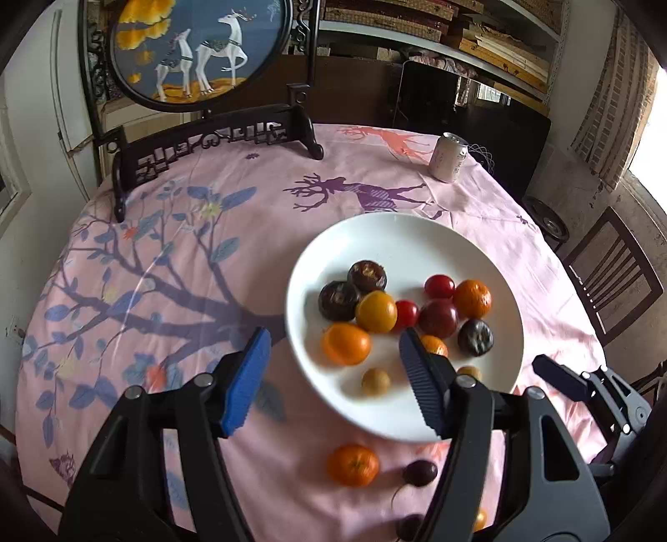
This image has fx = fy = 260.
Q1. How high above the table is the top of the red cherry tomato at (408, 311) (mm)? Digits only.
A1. 33

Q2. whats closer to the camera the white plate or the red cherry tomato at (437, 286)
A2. red cherry tomato

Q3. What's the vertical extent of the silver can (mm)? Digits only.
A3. 81

